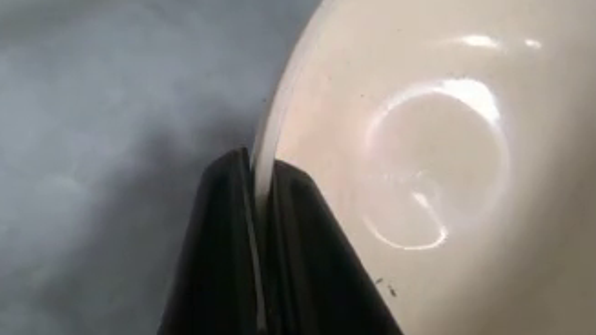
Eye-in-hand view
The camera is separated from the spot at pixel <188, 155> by 67 centimeters.
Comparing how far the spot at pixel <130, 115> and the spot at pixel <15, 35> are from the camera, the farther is the spot at pixel <130, 115>.
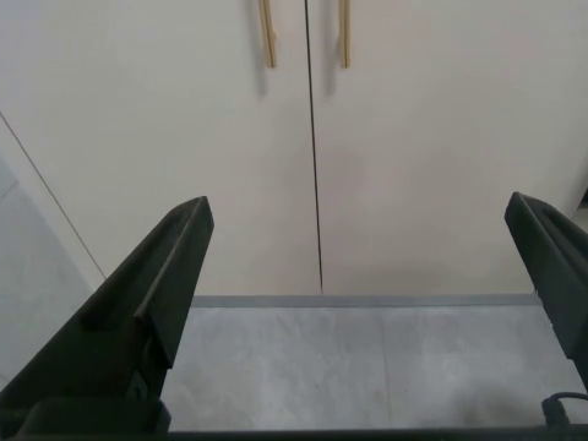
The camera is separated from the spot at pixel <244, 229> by 65 centimeters.
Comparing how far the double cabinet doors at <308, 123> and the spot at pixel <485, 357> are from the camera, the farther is the spot at pixel <485, 357>.
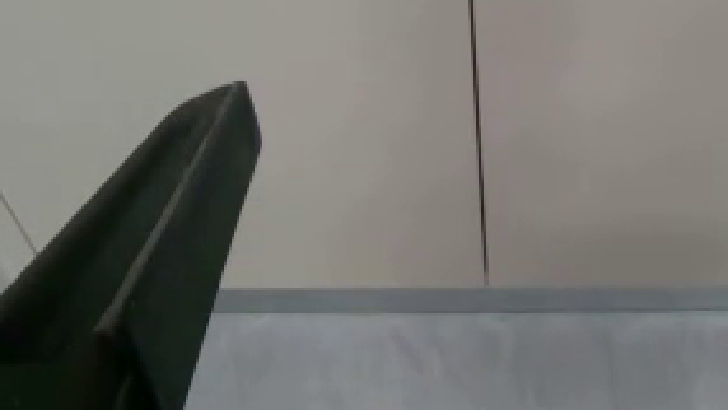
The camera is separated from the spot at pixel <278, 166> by 67 centimeters.
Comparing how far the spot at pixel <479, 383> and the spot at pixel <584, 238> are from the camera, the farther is the spot at pixel <479, 383>.
